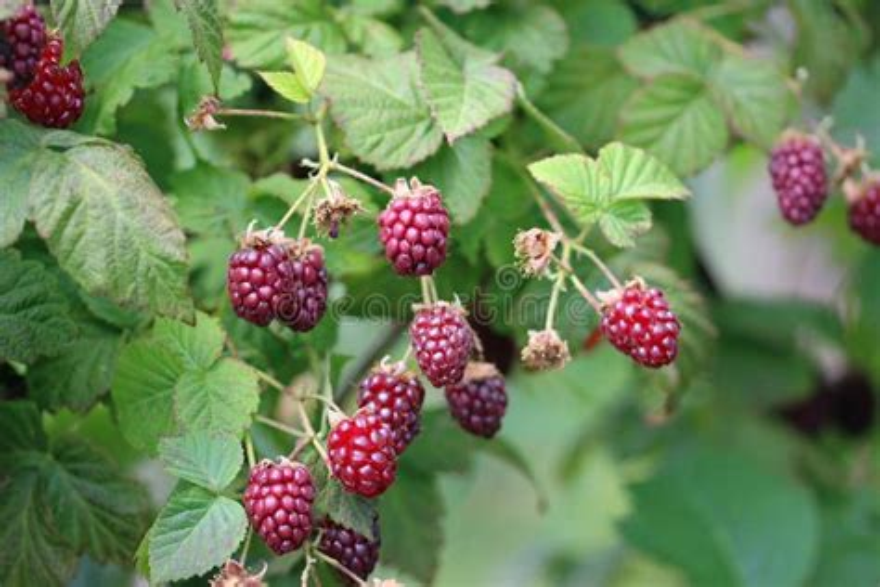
Q: Give me the range from the camera to the berry cluster at (277, 281).
[A] 153.2 cm [B] 100.8 cm [C] 66.4 cm
A: [C]
Q: From this vantage point, how far off is pixel (195, 407)?
[A] 8.5 cm [B] 69.4 cm [C] 34.5 cm [D] 17.1 cm
A: [B]
Q: Assess if pixel (351, 431) is at a larger distance from the camera than pixel (667, 127).
[A] No [B] Yes
A: [A]
Q: Estimate depth: the red raspberry at (414, 229).
[A] 66.9 cm [B] 39.7 cm
A: [A]
Q: 30 cm — is pixel (268, 294) closer than that to the camera?
[A] No [B] Yes
A: [A]
Q: Distance of the green leaf at (609, 188) from the lens?
[A] 137.8 cm [B] 38.0 cm [C] 262.6 cm [D] 72.3 cm
A: [D]
Q: How far are the berry cluster at (277, 281) and the green leaf at (609, 188) from each other?
[A] 18.6 cm [B] 12.0 cm [C] 29.0 cm
A: [B]
